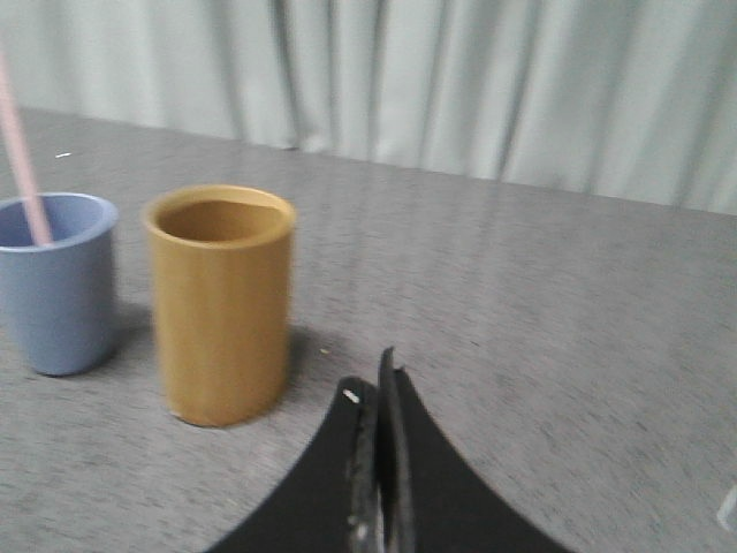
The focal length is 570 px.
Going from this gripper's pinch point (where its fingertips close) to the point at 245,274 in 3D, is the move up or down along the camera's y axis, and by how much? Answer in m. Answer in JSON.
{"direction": "up", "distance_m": 0.026}

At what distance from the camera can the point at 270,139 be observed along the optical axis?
799 mm

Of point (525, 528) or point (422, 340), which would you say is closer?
point (525, 528)

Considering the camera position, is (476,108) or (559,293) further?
(476,108)

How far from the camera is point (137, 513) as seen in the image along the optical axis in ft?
0.981

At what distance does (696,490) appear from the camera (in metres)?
0.339

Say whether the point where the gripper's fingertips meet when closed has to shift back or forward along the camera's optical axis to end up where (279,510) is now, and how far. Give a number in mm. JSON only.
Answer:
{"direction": "back", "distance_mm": 47}

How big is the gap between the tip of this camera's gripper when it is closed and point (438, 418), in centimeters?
27.0

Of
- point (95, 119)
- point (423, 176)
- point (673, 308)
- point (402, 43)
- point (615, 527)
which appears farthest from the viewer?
point (95, 119)

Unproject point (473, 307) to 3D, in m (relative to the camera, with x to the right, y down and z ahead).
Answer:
(0.094, 0.038, 0.490)

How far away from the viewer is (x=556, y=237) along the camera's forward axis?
62.1cm

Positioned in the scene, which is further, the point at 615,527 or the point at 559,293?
the point at 559,293

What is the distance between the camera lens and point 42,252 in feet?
1.054

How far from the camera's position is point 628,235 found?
637mm

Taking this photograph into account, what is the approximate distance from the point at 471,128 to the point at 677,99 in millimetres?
233

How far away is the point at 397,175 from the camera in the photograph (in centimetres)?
74.2

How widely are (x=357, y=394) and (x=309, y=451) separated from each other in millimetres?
20

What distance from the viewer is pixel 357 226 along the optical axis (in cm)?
60.9

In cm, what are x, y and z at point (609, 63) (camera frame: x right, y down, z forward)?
(28.1, -22.9, 65.6)

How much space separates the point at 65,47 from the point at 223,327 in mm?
679

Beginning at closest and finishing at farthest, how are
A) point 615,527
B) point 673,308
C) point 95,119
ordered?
1. point 615,527
2. point 673,308
3. point 95,119

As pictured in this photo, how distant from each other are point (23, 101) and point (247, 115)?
353 millimetres

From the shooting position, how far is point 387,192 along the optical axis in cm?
69.1

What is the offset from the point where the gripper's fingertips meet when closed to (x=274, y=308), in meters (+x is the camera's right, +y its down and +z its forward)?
(-0.055, -0.006, 0.212)

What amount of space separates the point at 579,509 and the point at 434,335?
0.542ft

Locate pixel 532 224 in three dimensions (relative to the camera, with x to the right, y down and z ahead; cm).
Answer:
(19.0, -4.5, 64.5)

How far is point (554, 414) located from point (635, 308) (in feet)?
0.585
